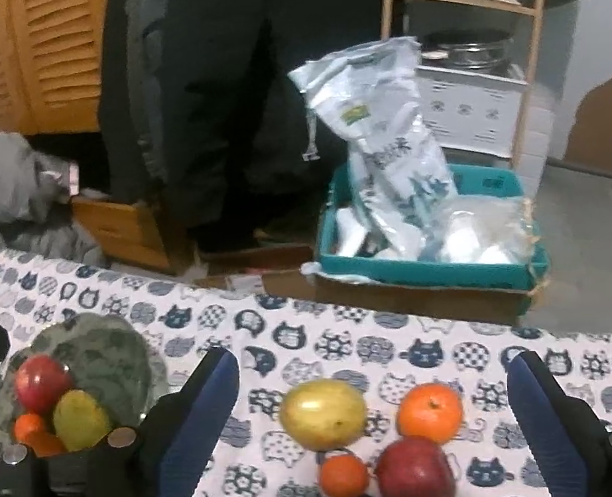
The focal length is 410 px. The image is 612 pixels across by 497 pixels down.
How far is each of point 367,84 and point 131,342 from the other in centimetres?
49.3

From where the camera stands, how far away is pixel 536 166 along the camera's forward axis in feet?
3.455

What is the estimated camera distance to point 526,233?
518 mm

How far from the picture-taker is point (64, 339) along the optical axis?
0.480 meters

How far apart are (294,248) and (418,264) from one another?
40.1 centimetres

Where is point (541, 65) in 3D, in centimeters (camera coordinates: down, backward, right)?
(-49.3, -87.1, 60.2)

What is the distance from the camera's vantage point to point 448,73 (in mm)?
670

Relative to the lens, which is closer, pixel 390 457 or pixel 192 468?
pixel 192 468

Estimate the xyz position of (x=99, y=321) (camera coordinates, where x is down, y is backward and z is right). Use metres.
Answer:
(0.092, -0.482, -0.274)

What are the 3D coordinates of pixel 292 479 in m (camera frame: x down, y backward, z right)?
(0.214, -0.338, -0.019)

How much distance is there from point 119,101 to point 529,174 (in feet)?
3.576

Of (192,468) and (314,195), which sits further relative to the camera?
(314,195)

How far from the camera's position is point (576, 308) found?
0.912 meters

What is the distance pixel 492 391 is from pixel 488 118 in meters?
0.538

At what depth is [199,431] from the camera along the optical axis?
3.53 inches

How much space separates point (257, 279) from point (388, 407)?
0.501 metres

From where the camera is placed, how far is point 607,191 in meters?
1.321

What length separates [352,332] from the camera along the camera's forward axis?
17.63 inches

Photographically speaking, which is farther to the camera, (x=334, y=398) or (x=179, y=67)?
(x=179, y=67)

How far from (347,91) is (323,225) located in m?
0.208

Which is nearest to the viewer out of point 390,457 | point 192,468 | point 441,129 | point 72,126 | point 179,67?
point 192,468

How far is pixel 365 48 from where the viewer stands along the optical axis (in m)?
0.561

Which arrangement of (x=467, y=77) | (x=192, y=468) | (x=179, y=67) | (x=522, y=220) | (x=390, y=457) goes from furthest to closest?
(x=467, y=77) > (x=179, y=67) > (x=522, y=220) > (x=390, y=457) > (x=192, y=468)
